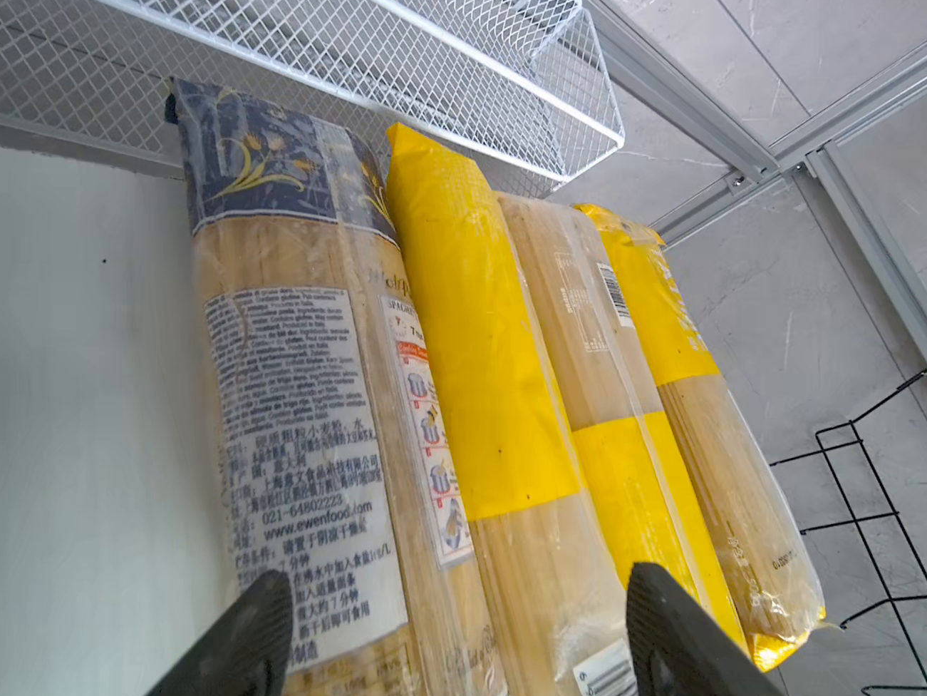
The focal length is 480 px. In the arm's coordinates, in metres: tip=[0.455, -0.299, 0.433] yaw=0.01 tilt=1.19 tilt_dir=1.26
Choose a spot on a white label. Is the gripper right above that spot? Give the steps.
White label: at (304, 495)
Going straight down, the gripper lands at: (368, 619)
Error right in the picture ≈ -0.021 m
Error up in the picture ≈ 0.025 m
Picture right, in the arm's axes = (cos(yaw), sin(yaw)) = (cos(0.01), sin(0.01)) = (1.000, 0.010)
Picture up, in the arm's axes = (-sin(yaw), cos(yaw)) = (-0.010, 1.000)
Move = error right × picture right + error up × picture up = -0.021 × (1.000, 0.010) + 0.025 × (-0.010, 1.000) = (-0.021, 0.025) m
Goal = tip + move = (0.455, -0.299) + (-0.021, 0.025) = (0.434, -0.274) m
Distance to move = √((-0.021)² + 0.025²) = 0.033 m
Lined up (within 0.02 m)? 0.033 ≥ 0.02, so no
